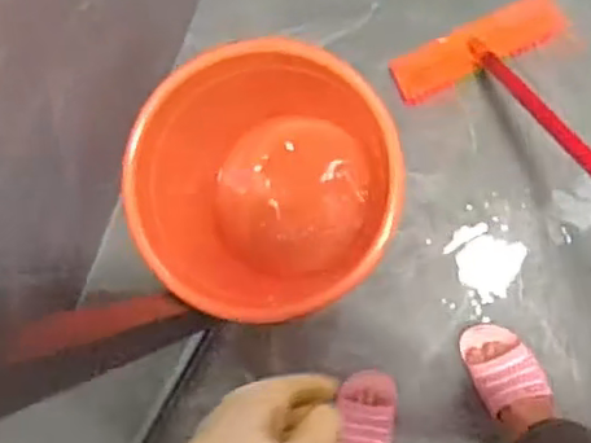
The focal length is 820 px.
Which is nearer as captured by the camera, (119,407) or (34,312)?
(34,312)

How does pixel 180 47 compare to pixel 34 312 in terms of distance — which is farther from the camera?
pixel 180 47

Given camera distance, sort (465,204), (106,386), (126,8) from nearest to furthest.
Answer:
(126,8), (465,204), (106,386)

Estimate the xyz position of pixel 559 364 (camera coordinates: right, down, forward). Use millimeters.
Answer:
(395, 214, 1230)

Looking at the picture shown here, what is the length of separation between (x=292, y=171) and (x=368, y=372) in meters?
0.32

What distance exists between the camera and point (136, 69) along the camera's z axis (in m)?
1.13

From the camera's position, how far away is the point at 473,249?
4.049 ft

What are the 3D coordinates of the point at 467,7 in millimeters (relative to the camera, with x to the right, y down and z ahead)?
(273, -341, 1303)

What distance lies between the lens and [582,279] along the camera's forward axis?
1218mm

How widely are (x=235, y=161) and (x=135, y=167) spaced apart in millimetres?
276

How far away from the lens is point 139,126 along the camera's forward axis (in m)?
0.97

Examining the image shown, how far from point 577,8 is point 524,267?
397mm

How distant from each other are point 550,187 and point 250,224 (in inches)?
17.69

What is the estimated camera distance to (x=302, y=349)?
124.9cm

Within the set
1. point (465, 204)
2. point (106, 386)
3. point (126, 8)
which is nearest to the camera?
point (126, 8)

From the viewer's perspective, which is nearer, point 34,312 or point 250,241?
point 34,312

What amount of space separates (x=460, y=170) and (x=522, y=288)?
19.9 centimetres

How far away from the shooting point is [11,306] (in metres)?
1.00

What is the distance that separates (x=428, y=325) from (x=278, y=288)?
0.30 m

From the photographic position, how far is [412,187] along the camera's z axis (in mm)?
1230

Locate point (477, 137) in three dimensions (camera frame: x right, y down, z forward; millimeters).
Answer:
(270, -124, 1217)

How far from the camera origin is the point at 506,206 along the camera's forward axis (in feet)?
4.01

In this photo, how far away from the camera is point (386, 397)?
1.18m
